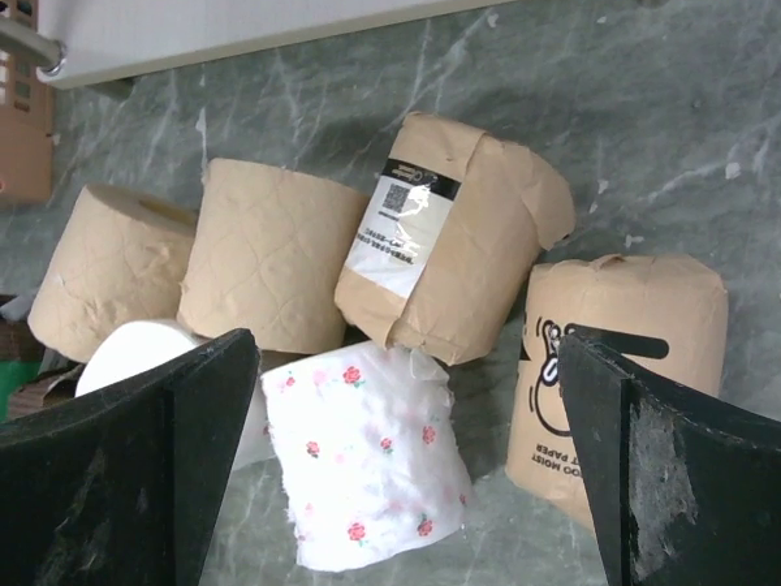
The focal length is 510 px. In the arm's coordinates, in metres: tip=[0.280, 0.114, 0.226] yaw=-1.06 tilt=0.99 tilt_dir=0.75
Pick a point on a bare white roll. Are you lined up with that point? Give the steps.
Bare white roll: at (139, 347)
Spot straight below the gripper: (525, 324)
Offset right in the image ≈ -0.214 m
Offset up in the image ≈ -0.015 m
Image right, in the arm's axes = (cos(yaw), sin(yaw)) = (cos(-1.06), sin(-1.06)) = (0.489, -0.872)
Image up, in the arm's axes = (-sin(yaw), cos(yaw)) = (0.872, 0.489)
Move = offset right · image right + offset up · image up = -0.214 · (0.489, -0.872) + (-0.015) · (0.872, 0.489) = (-0.118, 0.179) m
Goal = tip + move = (0.280, 0.114) + (-0.118, 0.179) = (0.162, 0.293) m
Length of the move = √((-0.118)² + 0.179²) = 0.214 m
Lined up (within 0.02 m)? 0.214 ≥ 0.02, so no
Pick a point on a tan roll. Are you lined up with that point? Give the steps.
Tan roll: at (120, 259)
Spot straight below the gripper: (525, 324)
Offset right in the image ≈ -0.246 m
Offset up in the image ≈ 0.040 m
Image right, in the arm's axes = (cos(yaw), sin(yaw)) = (cos(-1.06), sin(-1.06)) = (0.489, -0.872)
Image up, in the arm's axes = (-sin(yaw), cos(yaw)) = (0.872, 0.489)
Move = offset right · image right + offset up · image up = -0.246 · (0.489, -0.872) + 0.040 · (0.872, 0.489) = (-0.085, 0.234) m
Goal = tip + move = (0.280, 0.114) + (-0.085, 0.234) = (0.195, 0.348) m
Length of the move = √((-0.085)² + 0.234²) = 0.249 m
Lined up (within 0.02 m)? 0.249 ≥ 0.02, so no
